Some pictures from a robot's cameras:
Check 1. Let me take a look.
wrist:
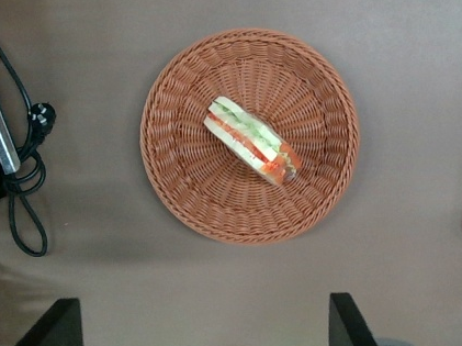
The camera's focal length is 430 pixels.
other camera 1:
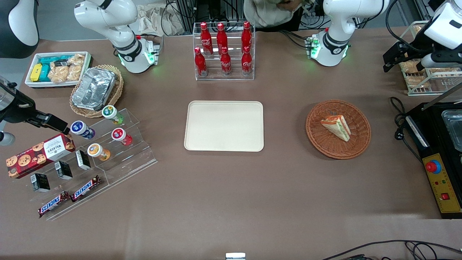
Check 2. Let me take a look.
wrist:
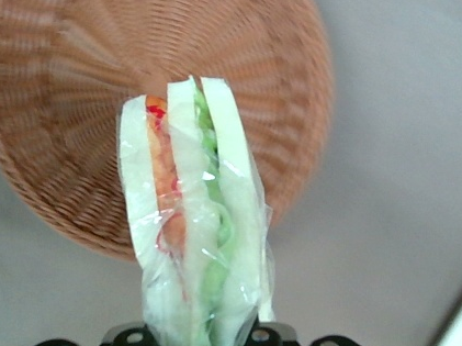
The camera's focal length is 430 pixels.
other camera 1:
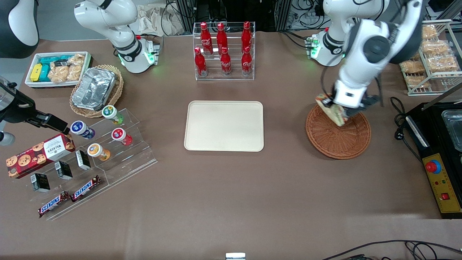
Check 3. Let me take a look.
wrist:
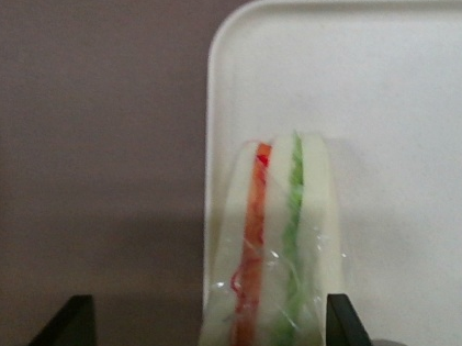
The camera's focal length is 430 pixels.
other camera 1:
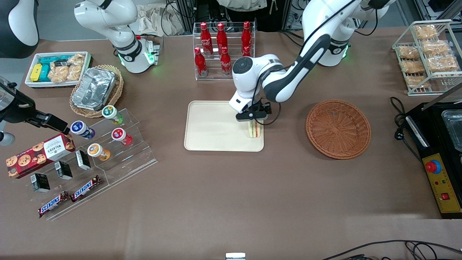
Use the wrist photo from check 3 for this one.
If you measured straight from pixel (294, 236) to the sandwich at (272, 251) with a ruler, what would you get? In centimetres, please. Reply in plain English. ~1.2 cm
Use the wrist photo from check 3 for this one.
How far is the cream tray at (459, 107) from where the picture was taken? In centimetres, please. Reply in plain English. Around 20.5 cm.
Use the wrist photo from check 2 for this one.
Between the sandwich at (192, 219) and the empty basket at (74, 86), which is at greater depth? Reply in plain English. I'd go with the empty basket.
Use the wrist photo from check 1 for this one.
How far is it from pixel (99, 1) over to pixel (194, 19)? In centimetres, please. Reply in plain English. Around 13.4 cm, point to point.
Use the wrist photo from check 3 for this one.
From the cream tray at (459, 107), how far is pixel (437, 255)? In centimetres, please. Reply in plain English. Roughly 7.7 cm in a straight line.
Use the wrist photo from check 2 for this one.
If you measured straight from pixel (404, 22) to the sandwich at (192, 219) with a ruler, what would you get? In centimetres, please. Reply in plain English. Close to 30.2 cm.
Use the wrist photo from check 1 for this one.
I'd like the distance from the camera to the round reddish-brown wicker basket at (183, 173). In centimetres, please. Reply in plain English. That's 62.7 cm.
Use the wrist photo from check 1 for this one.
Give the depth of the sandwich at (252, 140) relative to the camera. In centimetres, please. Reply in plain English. Approximately 51.7 cm.
